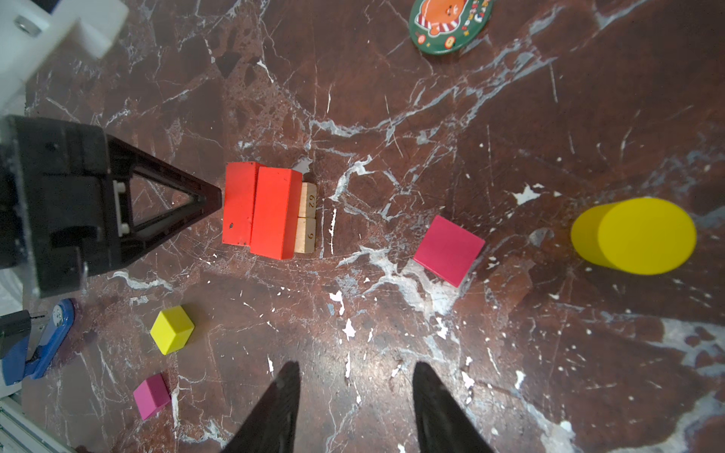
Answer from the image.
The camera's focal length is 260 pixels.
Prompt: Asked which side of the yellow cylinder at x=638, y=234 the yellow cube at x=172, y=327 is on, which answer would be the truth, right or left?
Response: Left.

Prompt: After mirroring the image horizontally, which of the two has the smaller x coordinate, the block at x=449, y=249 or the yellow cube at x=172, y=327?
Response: The block.

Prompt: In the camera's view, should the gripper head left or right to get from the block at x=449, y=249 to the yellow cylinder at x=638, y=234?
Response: Right.

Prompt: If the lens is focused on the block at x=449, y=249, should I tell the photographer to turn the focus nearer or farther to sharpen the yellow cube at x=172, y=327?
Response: Farther.

